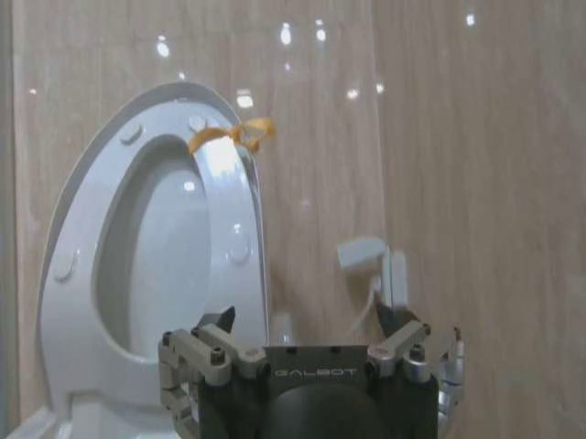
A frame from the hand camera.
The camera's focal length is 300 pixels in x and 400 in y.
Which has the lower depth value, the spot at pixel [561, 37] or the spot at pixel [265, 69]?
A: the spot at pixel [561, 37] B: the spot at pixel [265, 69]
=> A
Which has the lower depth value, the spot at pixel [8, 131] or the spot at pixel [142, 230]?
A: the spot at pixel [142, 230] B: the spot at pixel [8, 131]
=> A
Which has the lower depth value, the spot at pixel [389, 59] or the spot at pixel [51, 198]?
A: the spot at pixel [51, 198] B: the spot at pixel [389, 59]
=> B
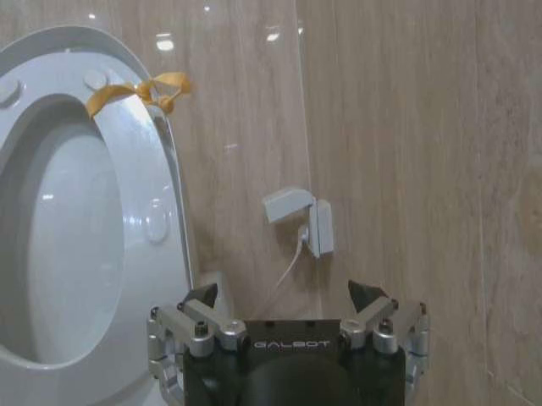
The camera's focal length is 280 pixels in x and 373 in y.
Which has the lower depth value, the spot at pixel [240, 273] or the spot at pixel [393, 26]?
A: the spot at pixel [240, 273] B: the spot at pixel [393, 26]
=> B
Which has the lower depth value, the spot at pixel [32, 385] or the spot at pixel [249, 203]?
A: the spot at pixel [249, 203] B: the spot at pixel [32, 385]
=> B
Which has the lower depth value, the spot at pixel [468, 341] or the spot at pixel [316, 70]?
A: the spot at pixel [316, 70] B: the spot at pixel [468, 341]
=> B
